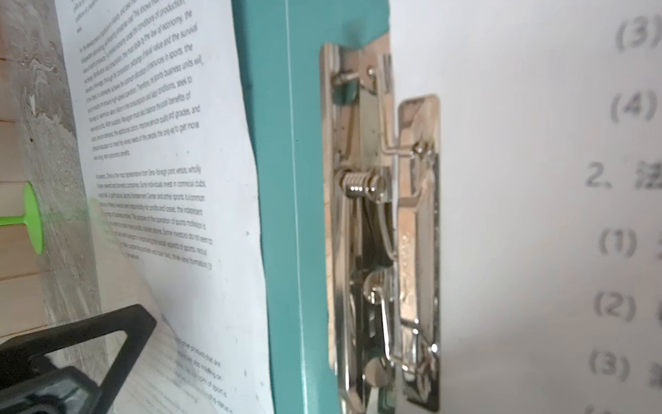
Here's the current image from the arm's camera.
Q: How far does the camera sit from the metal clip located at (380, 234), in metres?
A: 0.089
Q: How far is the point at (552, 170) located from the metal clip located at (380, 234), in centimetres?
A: 4.1
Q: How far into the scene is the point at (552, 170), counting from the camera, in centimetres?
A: 6.1
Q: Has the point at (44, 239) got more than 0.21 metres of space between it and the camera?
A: yes
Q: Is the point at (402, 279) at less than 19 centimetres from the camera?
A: yes
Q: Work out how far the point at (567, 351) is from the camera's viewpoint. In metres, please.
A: 0.061
